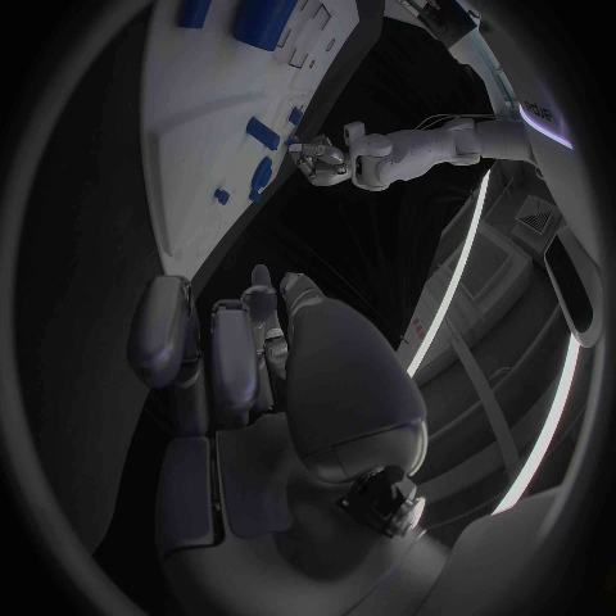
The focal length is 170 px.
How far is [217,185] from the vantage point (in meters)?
0.163

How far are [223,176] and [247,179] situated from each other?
113 mm

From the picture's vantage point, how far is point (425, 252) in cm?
96.6

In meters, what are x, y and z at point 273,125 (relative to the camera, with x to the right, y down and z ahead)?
(-0.044, -0.222, 0.206)

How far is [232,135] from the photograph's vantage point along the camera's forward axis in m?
0.128

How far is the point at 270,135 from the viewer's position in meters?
0.143

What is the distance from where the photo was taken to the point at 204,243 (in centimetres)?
23.9

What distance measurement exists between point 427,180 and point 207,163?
1.245 m

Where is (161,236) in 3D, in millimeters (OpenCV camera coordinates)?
(-132, -53, 125)

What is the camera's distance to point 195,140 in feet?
0.297

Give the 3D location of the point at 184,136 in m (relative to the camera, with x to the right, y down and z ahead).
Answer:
(-0.080, -0.092, 0.078)

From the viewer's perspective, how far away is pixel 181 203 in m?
0.121

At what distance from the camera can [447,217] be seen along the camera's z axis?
967mm

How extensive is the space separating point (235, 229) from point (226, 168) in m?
0.222

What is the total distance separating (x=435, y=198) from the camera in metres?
0.871

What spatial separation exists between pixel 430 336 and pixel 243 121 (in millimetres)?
1712

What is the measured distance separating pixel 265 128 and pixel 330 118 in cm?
75.7

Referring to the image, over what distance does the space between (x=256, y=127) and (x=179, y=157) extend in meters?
0.092
